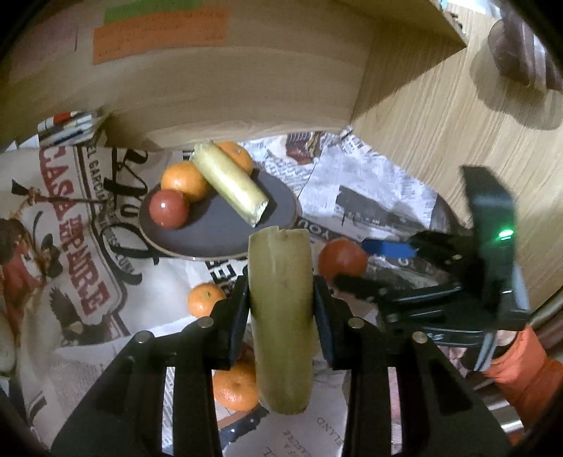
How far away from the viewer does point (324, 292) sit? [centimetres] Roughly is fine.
10 centimetres
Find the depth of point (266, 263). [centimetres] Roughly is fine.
10 centimetres
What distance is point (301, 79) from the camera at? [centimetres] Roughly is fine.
34 centimetres
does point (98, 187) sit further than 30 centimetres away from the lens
No
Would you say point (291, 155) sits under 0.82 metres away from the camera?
Yes
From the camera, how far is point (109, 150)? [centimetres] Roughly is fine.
19 centimetres
